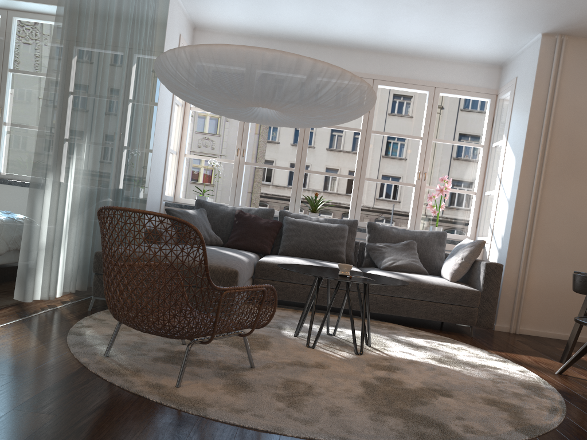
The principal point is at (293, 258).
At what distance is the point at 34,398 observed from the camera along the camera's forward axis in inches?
71.5

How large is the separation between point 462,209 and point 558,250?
1994 inches

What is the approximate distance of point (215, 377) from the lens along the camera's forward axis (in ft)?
7.49

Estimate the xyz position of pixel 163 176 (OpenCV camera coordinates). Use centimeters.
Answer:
(-136, -85, 527)

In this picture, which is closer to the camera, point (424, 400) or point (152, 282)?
point (152, 282)

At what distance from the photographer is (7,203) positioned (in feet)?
8.60

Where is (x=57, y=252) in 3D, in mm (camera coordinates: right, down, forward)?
(-1500, -33, 3223)

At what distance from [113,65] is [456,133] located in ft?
177

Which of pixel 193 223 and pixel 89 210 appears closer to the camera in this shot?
pixel 89 210

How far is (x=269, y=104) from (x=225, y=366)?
63.1 inches

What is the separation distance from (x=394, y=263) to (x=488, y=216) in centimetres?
2467

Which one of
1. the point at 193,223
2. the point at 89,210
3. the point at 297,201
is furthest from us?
the point at 297,201

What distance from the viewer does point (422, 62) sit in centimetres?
564

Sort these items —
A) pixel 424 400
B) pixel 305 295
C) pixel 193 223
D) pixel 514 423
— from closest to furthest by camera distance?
pixel 514 423 < pixel 424 400 < pixel 305 295 < pixel 193 223

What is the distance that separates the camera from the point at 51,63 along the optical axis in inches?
112

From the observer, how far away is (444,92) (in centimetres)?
564

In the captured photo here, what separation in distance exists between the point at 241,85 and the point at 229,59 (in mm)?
190

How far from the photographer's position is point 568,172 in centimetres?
474

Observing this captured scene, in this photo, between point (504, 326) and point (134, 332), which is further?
point (504, 326)

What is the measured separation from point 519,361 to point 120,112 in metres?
3.49

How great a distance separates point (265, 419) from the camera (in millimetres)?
1878

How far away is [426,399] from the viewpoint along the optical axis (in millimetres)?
2378

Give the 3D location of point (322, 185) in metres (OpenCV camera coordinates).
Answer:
(3.45, -8.60, 60.39)
